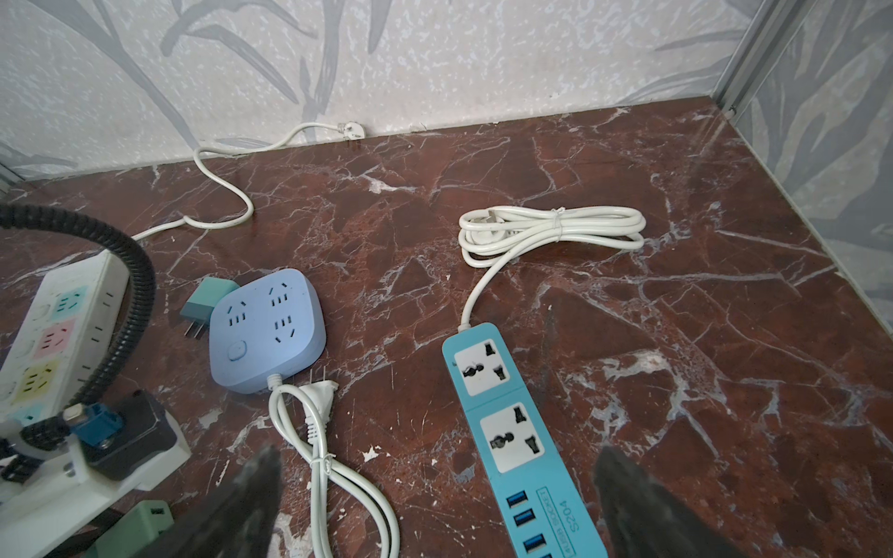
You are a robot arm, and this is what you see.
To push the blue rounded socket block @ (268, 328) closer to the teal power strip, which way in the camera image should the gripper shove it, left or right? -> Right
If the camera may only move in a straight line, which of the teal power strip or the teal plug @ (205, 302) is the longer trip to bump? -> The teal plug
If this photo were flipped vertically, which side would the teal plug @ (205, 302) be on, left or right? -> Left
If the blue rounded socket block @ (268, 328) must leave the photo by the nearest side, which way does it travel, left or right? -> Left
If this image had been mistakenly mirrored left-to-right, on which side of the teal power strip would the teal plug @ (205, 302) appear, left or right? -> Right
